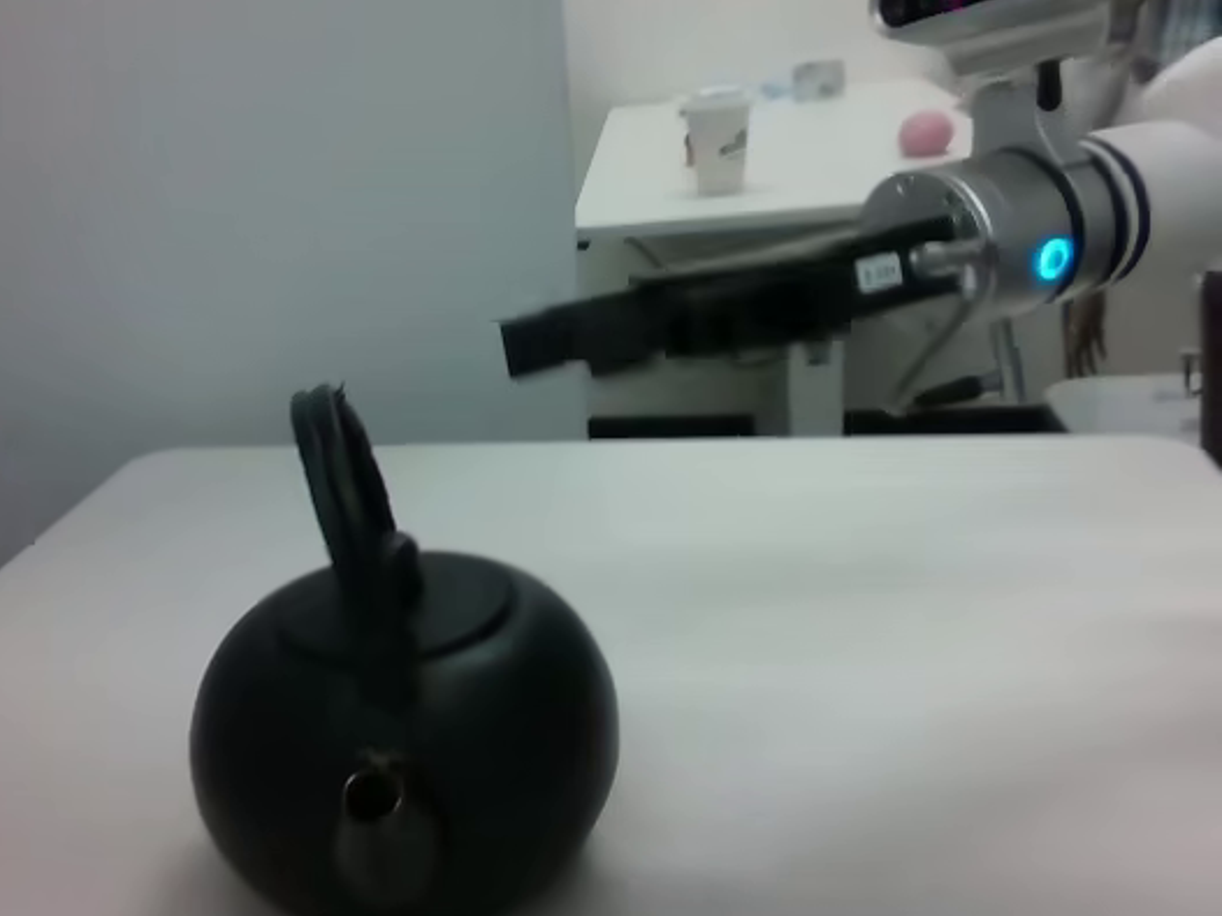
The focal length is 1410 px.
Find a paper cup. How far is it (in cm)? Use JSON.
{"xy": [717, 140], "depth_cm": 177.3}
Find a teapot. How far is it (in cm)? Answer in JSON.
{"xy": [406, 752], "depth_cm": 39.1}
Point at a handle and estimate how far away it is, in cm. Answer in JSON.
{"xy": [346, 497], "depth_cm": 42.0}
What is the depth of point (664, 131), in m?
2.397
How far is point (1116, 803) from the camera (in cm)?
45.0
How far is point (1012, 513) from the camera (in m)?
0.663
